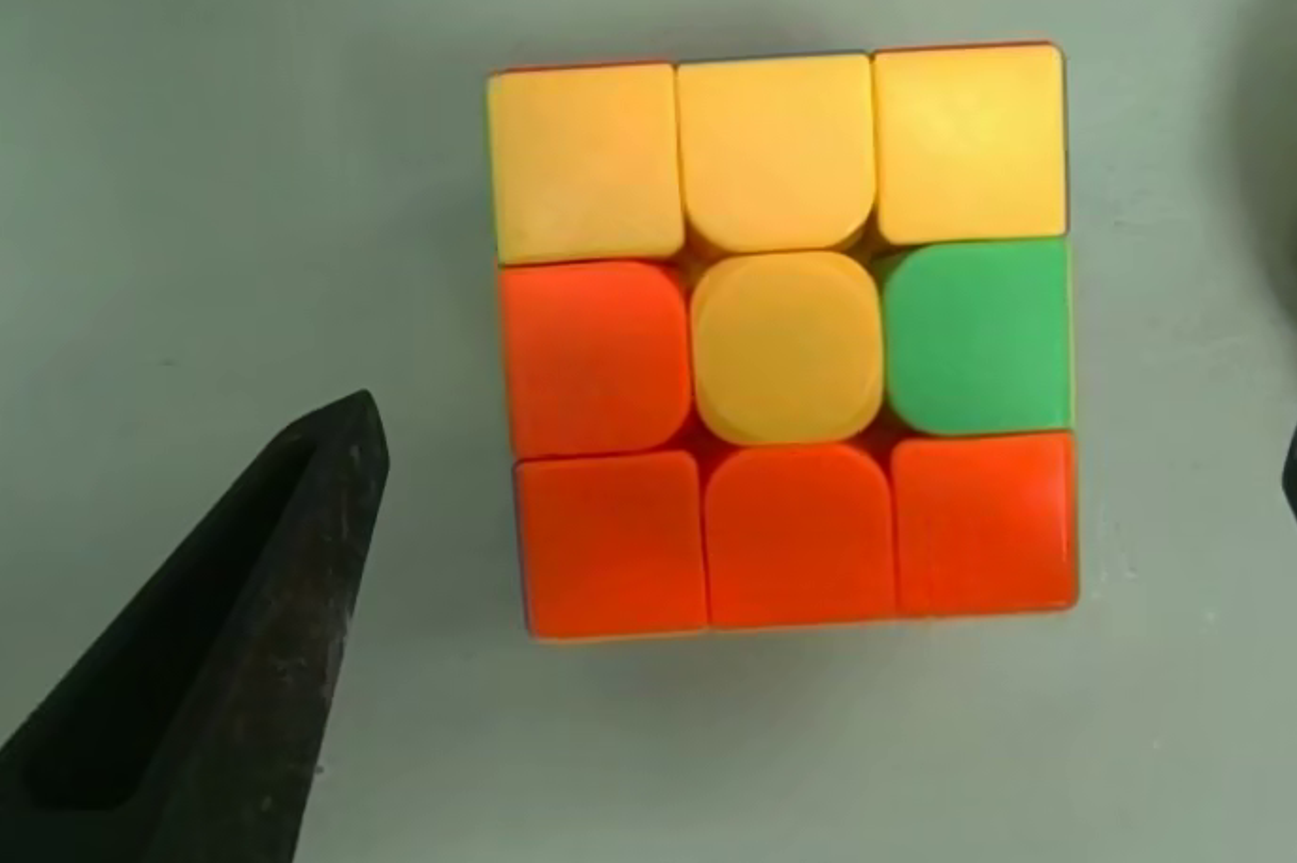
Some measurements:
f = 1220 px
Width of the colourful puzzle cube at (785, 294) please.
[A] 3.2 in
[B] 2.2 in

B

